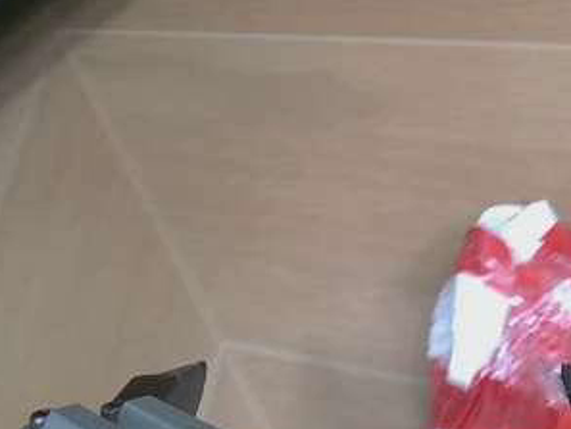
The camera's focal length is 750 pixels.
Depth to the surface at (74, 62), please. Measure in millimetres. 402
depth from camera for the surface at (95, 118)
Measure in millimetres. 385
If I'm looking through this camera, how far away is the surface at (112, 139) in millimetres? 376
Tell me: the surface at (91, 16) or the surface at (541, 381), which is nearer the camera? surface at (541, 381)
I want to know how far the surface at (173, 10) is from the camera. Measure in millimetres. 387
